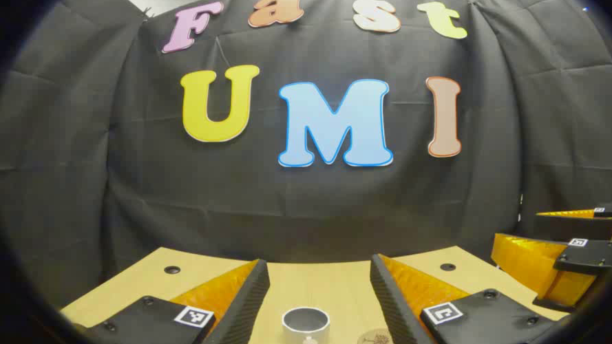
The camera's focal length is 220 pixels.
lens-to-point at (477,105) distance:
57.6 cm
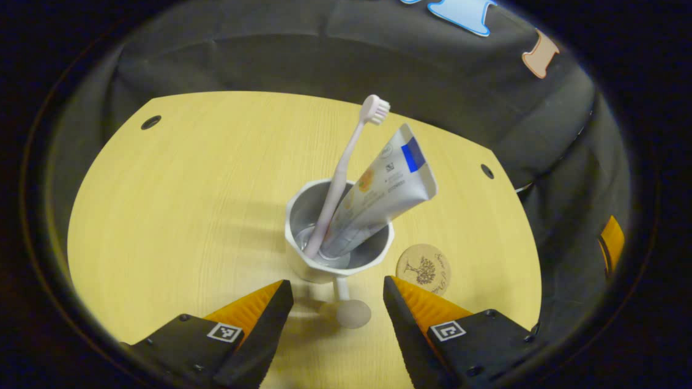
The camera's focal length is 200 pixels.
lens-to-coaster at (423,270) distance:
25.4 cm
